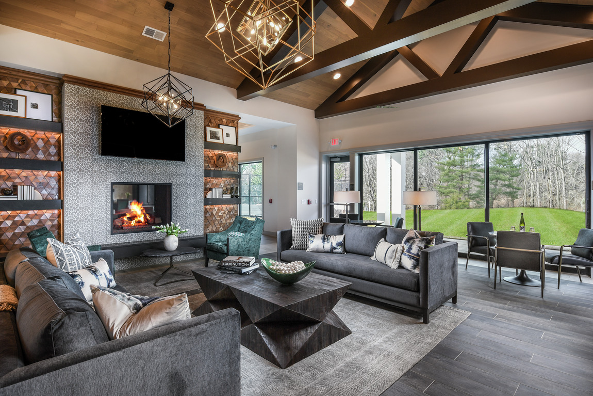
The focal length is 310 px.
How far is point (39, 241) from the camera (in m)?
3.094
